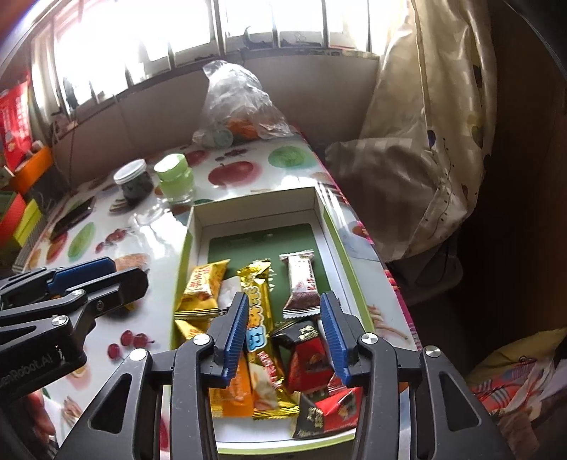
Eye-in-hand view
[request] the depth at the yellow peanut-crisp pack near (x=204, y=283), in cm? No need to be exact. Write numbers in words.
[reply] Seventeen centimetres
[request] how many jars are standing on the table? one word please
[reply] two
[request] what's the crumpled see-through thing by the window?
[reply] a clear plastic bag
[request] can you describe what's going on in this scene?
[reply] a black gripper with blue tips is reaching over an open box of wrapped snacks on a table with a fruit-patterned cover. two small jars and a clear plastic bag sit behind the box, with a bright window at the back. a pale curtain hangs on the right.
